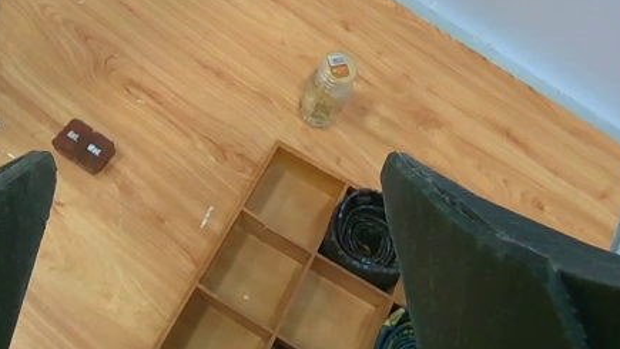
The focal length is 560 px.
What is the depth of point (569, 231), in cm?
62.9
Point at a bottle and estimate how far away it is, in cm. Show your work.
Position in the image: (328, 87)
Edges: (311, 77), (345, 100)
Apparent size = √((345 - 311)² + (100 - 77)²) = 41 px
True size ≈ 4.5 cm
Distance = focal length × true size / apparent size = 560 × 4.5 / 41 = 61.5 cm
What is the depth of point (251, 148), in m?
0.632
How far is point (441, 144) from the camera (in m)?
0.666
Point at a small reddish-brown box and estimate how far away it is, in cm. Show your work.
Position in the image: (81, 144)
Edges: (61, 130), (107, 161)
Apparent size = √((107 - 61)² + (161 - 130)²) = 55 px
True size ≈ 6.0 cm
Distance = focal length × true size / apparent size = 560 × 6.0 / 55 = 61.1 cm
